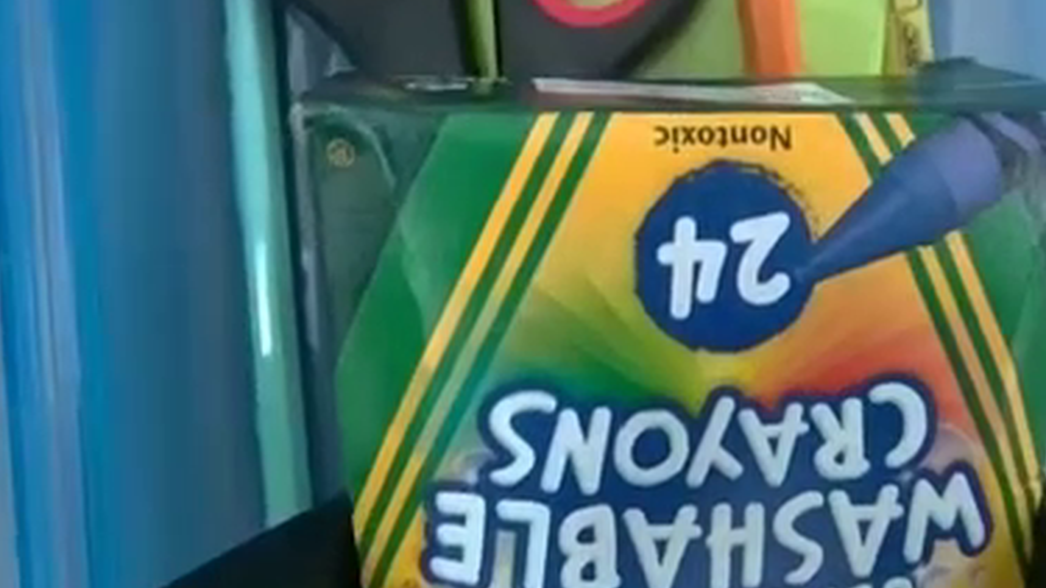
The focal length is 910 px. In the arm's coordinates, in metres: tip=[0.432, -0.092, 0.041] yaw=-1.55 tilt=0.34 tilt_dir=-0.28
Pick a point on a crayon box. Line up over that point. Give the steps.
Crayon box: pixel (690, 313)
Where the gripper would land: (692, 512)
Offset right in the image ≈ -0.006 m
Offset up in the image ≈ 0.024 m
Image right, in the arm's axes = (cos(yaw), sin(yaw)) = (cos(-1.55), sin(-1.55)) = (0.021, -1.000)
Image up, in the arm's axes = (-sin(yaw), cos(yaw)) = (1.000, 0.021)
Move = offset right * image right + offset up * image up = -0.006 * (0.021, -1.000) + 0.024 * (1.000, 0.021) = (0.024, 0.007) m
Target = tip + move = (0.432, -0.092) + (0.024, 0.007) = (0.456, -0.085) m
Distance to move = sqrt(0.024^2 + 0.007^2) = 0.025 m
Lined up already (within 0.02 m)? 0.025 >= 0.02, so no
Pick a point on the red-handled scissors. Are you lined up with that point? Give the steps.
Red-handled scissors: pixel (386, 1)
Where the gripper would land: (692, 512)
Offset right in the image ≈ -0.039 m
Offset up in the image ≈ 0.068 m
Image right, in the arm's axes = (cos(yaw), sin(yaw)) = (cos(-1.55), sin(-1.55)) = (0.021, -1.000)
Image up, in the arm's axes = (-sin(yaw), cos(yaw)) = (1.000, 0.021)
Move = offset right * image right + offset up * image up = -0.039 * (0.021, -1.000) + 0.068 * (1.000, 0.021) = (0.067, 0.040) m
Target = tip + move = (0.432, -0.092) + (0.067, 0.040) = (0.499, -0.052) m
Distance to move = sqrt(0.067^2 + 0.040^2) = 0.078 m
Lined up (within 0.02 m)? 0.078 >= 0.02, so no
